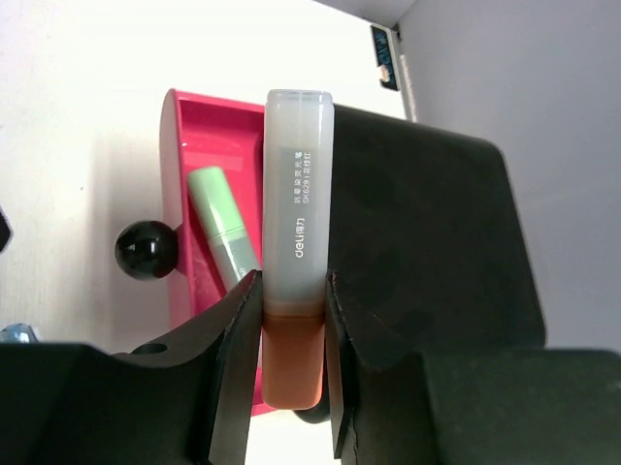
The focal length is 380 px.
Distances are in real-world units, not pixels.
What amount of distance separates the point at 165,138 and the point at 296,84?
0.980ft

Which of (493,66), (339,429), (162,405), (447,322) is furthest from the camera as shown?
(493,66)

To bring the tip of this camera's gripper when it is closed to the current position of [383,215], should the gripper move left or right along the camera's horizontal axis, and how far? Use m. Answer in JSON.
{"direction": "right", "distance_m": 0.050}

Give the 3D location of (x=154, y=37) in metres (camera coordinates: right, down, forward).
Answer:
(-0.162, -0.209, 0.390)

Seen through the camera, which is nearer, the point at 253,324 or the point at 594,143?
the point at 253,324

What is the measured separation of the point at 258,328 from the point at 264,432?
25.4cm

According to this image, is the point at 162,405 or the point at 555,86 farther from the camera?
the point at 555,86

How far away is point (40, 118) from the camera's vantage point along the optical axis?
0.32 meters

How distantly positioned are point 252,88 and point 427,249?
302mm

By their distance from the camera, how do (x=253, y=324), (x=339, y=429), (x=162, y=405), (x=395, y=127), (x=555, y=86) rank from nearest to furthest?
(x=162, y=405) → (x=339, y=429) → (x=253, y=324) → (x=395, y=127) → (x=555, y=86)

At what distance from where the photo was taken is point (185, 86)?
0.39m

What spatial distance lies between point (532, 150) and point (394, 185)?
0.887 feet

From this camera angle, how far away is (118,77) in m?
0.36

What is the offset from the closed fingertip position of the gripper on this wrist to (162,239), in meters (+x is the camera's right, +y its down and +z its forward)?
(-0.065, -0.016, 0.034)

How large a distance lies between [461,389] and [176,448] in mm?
50

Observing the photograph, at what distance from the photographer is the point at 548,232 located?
399 millimetres

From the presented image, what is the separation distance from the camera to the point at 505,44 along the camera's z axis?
446 millimetres

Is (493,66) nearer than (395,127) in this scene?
No

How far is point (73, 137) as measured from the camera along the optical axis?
0.33m

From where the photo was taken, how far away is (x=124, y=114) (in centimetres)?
35.3

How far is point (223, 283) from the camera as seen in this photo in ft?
0.70

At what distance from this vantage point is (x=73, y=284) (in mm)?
298

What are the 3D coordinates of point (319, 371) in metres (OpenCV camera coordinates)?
(0.003, 0.050, 0.141)

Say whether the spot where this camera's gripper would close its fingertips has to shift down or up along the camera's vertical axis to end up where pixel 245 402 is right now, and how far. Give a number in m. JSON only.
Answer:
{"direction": "down", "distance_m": 0.031}

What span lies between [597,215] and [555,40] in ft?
0.63

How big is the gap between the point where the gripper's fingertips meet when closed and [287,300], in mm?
19

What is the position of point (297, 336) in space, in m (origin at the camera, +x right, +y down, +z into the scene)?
(-0.005, 0.035, 0.135)
